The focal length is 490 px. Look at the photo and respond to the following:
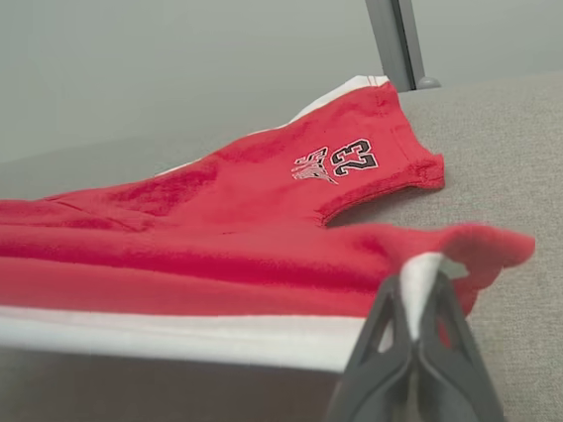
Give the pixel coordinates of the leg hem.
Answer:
(417, 281)

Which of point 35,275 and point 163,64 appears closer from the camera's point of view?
point 35,275

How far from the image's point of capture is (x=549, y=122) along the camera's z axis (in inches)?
13.15

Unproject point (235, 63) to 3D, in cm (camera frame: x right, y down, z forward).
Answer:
(-7.1, -24.2, 87.1)

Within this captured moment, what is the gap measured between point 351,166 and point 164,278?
0.743 feet

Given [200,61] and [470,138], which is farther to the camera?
[200,61]

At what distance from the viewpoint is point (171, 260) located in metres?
0.14

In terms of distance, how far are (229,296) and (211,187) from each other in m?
0.26

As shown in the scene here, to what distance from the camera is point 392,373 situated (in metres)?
0.07

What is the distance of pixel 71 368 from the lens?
30.7 centimetres

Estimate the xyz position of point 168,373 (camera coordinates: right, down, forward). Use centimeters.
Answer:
(-5.8, 8.6, 27.6)

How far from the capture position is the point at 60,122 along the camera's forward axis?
107.4 centimetres

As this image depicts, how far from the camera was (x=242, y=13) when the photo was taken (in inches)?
31.96

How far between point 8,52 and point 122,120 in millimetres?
206

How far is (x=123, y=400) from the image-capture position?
276 millimetres

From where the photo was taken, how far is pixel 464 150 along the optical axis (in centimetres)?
33.6

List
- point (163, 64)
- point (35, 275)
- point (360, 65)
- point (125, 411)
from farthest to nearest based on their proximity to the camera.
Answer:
point (163, 64), point (360, 65), point (125, 411), point (35, 275)

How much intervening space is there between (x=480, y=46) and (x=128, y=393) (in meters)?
0.67
